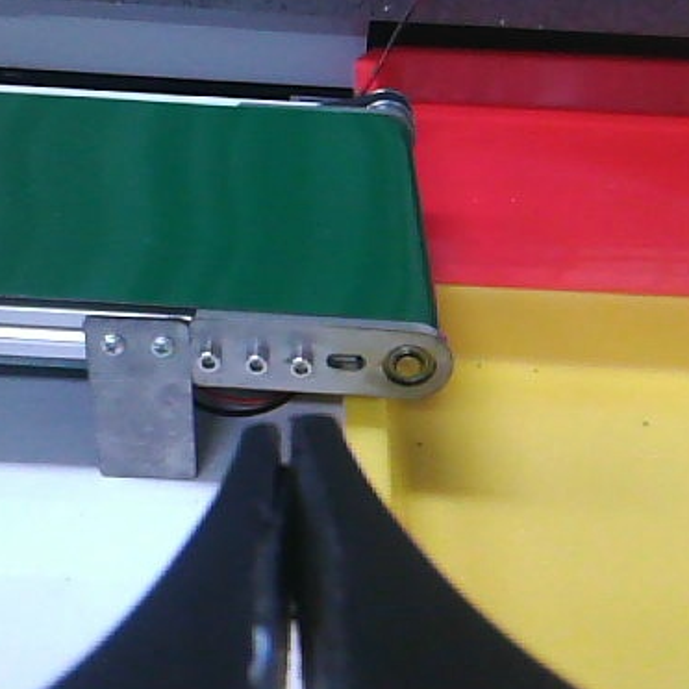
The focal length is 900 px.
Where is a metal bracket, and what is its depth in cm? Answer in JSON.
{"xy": [149, 395], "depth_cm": 30.0}
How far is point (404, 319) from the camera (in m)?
0.283
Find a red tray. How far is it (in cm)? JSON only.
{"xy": [621, 191], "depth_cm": 48.5}
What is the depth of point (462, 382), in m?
0.358
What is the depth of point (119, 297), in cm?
29.2
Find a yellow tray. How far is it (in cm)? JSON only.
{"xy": [621, 525], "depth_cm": 30.2}
